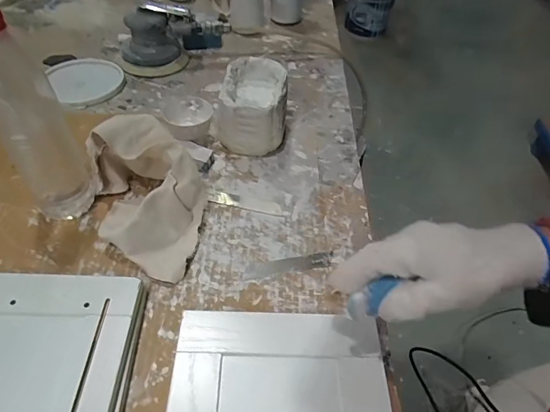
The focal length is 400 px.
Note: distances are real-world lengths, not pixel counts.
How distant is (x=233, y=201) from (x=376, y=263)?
0.214 meters

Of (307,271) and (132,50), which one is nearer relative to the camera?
(307,271)

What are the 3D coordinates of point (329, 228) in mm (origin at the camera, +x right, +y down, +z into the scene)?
(62, 26, 457)

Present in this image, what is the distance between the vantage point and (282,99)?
19.02 inches

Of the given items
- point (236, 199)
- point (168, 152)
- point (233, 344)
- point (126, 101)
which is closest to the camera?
point (233, 344)

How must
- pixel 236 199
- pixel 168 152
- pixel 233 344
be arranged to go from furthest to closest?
1. pixel 236 199
2. pixel 168 152
3. pixel 233 344

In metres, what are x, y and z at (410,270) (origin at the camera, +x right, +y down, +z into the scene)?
(0.103, 0.050, 0.306)

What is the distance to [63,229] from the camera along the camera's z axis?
0.436 meters

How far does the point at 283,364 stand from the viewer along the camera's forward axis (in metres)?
0.342

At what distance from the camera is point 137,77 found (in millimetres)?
660

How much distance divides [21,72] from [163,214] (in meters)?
0.457

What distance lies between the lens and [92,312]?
1.152 feet

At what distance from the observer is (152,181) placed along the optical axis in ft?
1.600

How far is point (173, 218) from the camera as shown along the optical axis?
0.424 meters

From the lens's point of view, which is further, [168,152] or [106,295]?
[168,152]

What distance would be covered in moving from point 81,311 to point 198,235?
133mm

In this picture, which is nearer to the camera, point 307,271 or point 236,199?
point 307,271

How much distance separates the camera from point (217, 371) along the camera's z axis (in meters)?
0.332

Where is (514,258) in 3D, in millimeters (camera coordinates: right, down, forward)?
(175, 38, 293)

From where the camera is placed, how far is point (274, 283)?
40.5cm

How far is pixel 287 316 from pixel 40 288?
22.5 cm

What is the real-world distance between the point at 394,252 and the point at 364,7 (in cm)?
261.4

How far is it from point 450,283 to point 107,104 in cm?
53.7
